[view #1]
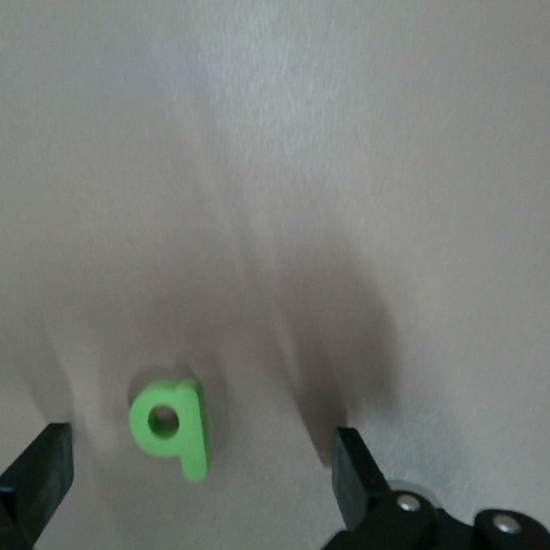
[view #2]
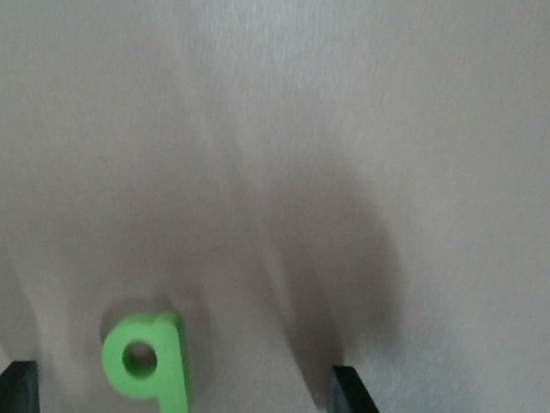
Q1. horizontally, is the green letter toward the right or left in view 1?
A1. left

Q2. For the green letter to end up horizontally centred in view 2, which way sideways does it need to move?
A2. right

